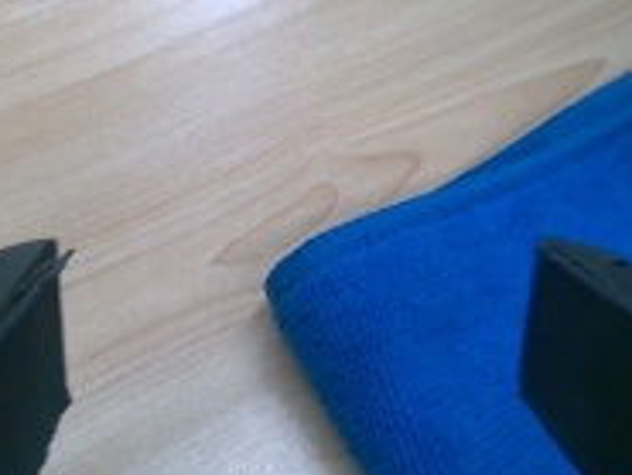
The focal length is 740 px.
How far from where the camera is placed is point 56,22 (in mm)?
198

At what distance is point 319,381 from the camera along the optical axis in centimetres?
14.6

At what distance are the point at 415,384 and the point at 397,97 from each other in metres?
0.09

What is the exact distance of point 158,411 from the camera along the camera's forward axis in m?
0.15

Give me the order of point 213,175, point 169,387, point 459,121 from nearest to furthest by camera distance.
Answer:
point 169,387, point 213,175, point 459,121

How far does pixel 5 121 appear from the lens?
0.18 metres

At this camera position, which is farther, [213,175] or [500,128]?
[500,128]

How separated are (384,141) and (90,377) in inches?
3.78

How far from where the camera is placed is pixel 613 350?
8.5 cm

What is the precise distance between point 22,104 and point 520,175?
12.4cm

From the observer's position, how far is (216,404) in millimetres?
149

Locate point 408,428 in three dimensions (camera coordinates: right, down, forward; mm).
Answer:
(17, 35, 140)

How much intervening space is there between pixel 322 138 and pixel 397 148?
0.064 feet

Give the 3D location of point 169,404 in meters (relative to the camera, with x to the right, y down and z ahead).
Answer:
(-0.030, 0.034, 0.147)

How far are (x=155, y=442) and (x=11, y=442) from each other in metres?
0.07

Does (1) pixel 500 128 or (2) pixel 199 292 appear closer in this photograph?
(2) pixel 199 292

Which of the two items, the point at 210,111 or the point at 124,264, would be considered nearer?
the point at 124,264

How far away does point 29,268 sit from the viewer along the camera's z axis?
0.09 metres

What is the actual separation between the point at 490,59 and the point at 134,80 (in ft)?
0.33

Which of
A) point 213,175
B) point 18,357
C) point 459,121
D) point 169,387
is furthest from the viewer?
point 459,121

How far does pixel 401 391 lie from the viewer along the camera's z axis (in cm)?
14.2

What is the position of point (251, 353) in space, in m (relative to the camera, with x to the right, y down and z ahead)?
(-0.014, 0.025, 0.156)

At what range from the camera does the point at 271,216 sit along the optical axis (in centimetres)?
17.6
